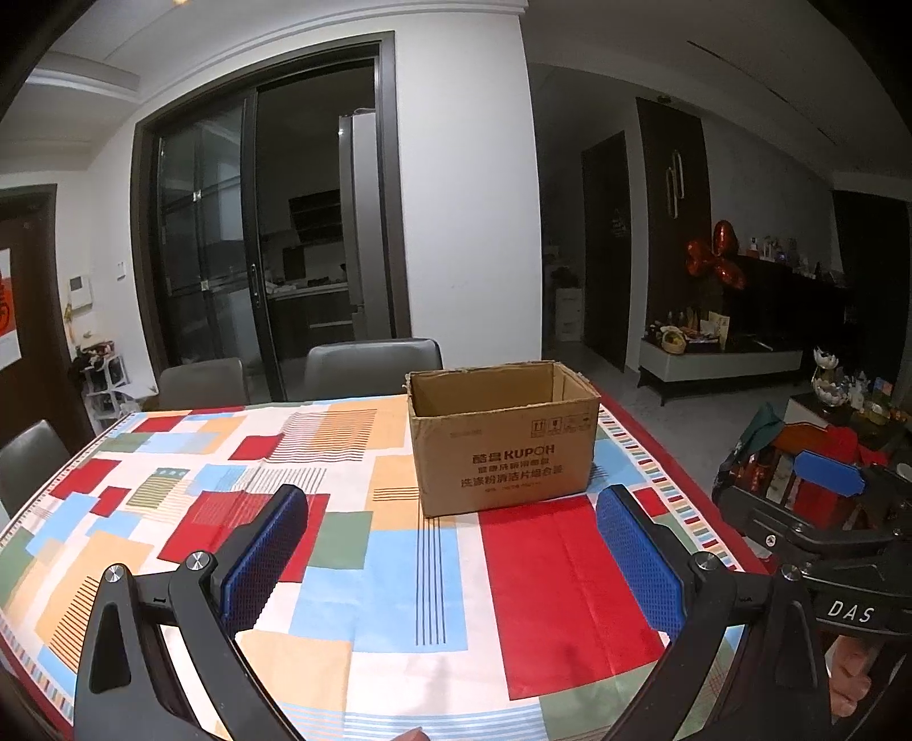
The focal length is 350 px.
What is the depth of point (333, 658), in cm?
24.9
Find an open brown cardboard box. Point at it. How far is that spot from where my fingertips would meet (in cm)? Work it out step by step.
Where the fingertips would meet: at (451, 479), depth ≈ 13.1 cm
Open brown cardboard box: at (502, 439), depth ≈ 40.4 cm
Forward = object depth - fingertip depth = 40.4 - 13.1 = 27.3 cm
Right of the fingertips ≈ 5.9 cm
Down from the fingertips ≈ 2.6 cm
Distance = sqrt(forward^2 + right^2 + down^2) = sqrt(27.3^2 + 5.9^2 + 2.6^2) = 28.1 cm
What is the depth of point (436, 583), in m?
0.342
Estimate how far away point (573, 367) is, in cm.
297.8
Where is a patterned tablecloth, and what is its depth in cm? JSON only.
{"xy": [228, 513], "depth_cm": 43.8}
